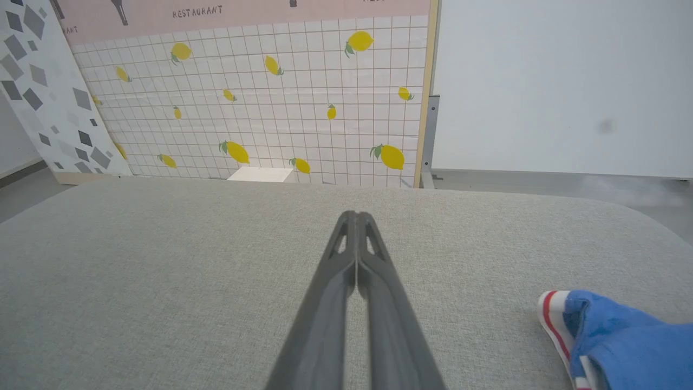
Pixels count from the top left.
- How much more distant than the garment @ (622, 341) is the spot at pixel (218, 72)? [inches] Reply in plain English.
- Just about 28.6 inches.
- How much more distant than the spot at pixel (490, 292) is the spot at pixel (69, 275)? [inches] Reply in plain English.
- Just about 1.8 inches.
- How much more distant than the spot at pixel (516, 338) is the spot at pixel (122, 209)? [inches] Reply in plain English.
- Just about 8.2 inches.
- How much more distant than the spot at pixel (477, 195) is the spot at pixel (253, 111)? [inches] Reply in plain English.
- Just about 20.4 inches.
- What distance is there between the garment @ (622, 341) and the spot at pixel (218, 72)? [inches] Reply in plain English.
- I get 42.1 inches.
